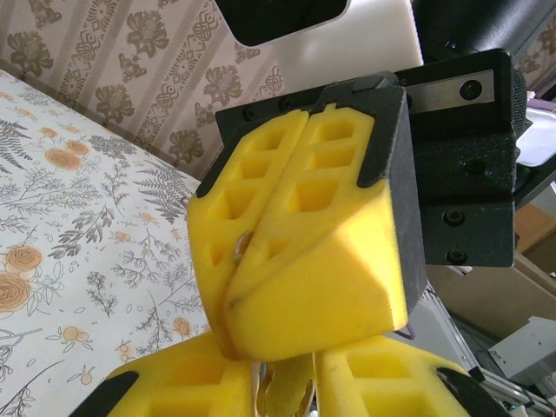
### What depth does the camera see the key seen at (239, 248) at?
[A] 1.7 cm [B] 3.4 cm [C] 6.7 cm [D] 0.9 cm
C

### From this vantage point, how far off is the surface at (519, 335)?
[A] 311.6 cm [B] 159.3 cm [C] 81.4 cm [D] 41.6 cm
A

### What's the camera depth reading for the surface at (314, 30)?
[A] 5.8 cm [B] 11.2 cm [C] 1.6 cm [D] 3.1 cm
B

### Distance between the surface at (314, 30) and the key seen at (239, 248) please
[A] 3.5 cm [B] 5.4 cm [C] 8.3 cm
C

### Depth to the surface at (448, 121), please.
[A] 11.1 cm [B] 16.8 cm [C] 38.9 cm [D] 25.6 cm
A

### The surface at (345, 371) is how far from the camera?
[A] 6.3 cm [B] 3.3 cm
A

